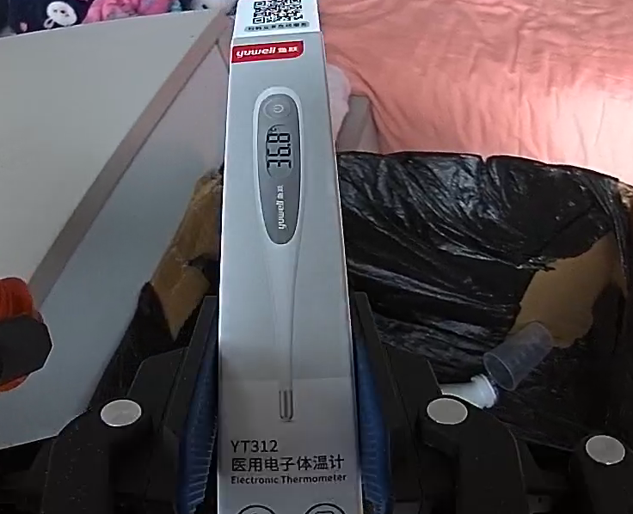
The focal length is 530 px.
Input: From where this photo was taken, how far away is point (36, 100)? Use a full sentence.
Output: In this image, the depth of point (36, 100) is roughly 0.371 metres.
Input: i need the depth for point (516, 326)
Use a full sentence.
Output: Point (516, 326) has a depth from the camera of 0.465 metres.
Input: Where along the depth axis is point (275, 49), counting from the camera? Use a full sentence.
Output: The depth of point (275, 49) is 0.137 metres.
